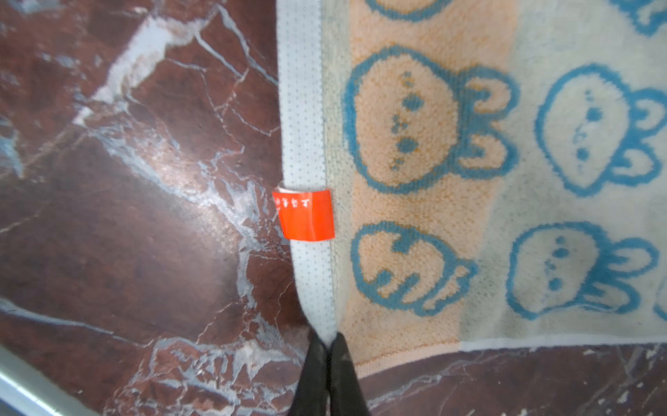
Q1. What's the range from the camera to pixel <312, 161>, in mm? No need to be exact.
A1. 87 millimeters

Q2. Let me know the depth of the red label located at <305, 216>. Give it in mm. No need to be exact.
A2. 87 millimeters

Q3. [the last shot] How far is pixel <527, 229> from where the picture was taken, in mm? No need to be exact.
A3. 103 millimeters

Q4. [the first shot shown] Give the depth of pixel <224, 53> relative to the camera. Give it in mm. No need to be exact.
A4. 83 millimeters

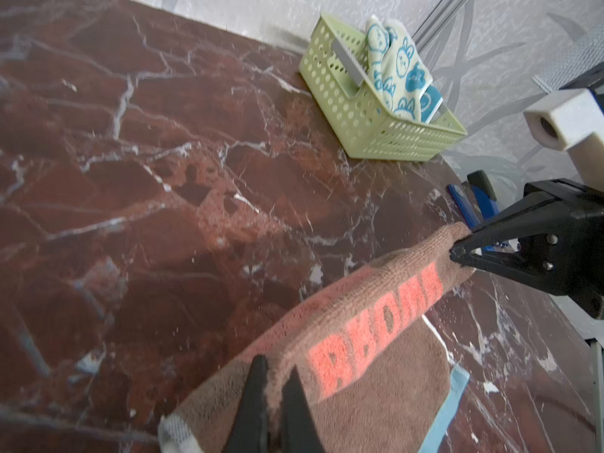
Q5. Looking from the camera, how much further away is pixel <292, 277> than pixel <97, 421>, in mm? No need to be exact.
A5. 110 millimeters

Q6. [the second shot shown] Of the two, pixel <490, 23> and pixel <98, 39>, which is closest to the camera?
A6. Pixel <98, 39>

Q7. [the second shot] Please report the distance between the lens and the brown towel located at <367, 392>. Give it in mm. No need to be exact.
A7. 206 millimeters

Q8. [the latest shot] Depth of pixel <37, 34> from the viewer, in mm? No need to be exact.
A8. 194 millimeters

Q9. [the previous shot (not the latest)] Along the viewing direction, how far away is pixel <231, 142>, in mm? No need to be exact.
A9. 89 millimeters

